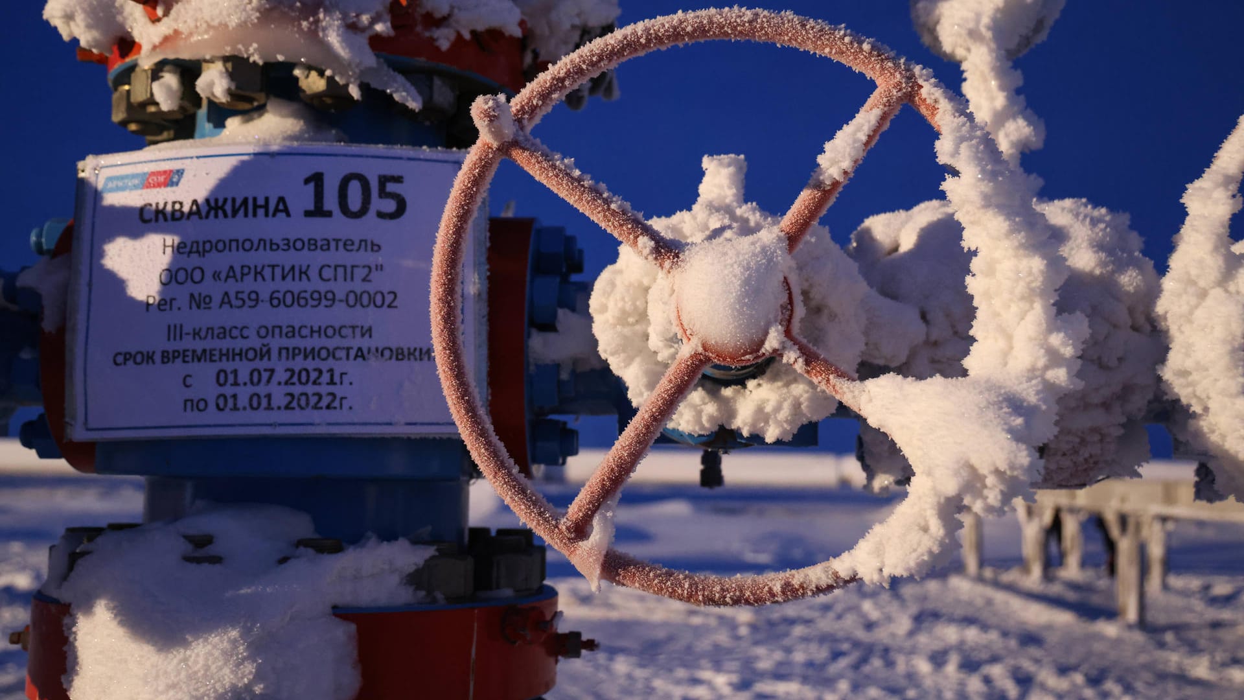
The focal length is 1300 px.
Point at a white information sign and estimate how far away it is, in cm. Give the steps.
Pixel: (262, 294)
Edge pixels: (71, 309), (482, 275)
Size in pixels = √((482 − 71)² + (309 − 275)²) = 412 px
Actual size ≈ 33.9 cm
Distance = focal length × actual size / size in pixels = 1300 × 33.9 / 412 = 107.0 cm
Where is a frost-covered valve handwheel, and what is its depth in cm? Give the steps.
Pixel: (750, 303)
Edge pixels: (432, 308), (1049, 298)
Size in pixels = √((1049 − 432)² + (308 − 298)²) = 617 px
Actual size ≈ 39.8 cm
Distance = focal length × actual size / size in pixels = 1300 × 39.8 / 617 = 83.9 cm
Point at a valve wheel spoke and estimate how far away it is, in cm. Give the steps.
Pixel: (633, 444)
Edge pixels: (566, 533), (700, 354)
Size in pixels = √((700 − 566)² + (533 − 354)²) = 224 px
Actual size ≈ 14.6 cm
Distance = focal length × actual size / size in pixels = 1300 × 14.6 / 224 = 84.7 cm
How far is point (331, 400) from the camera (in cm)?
105.0
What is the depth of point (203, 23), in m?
1.091
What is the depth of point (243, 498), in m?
1.138
